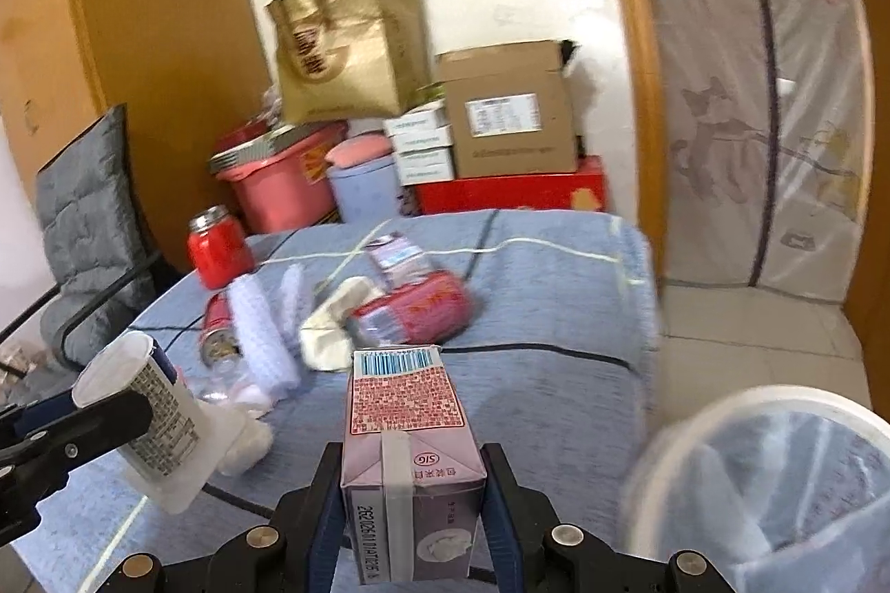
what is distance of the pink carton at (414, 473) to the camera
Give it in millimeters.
around 102 millimeters

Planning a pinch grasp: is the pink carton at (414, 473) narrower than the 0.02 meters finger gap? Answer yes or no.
no

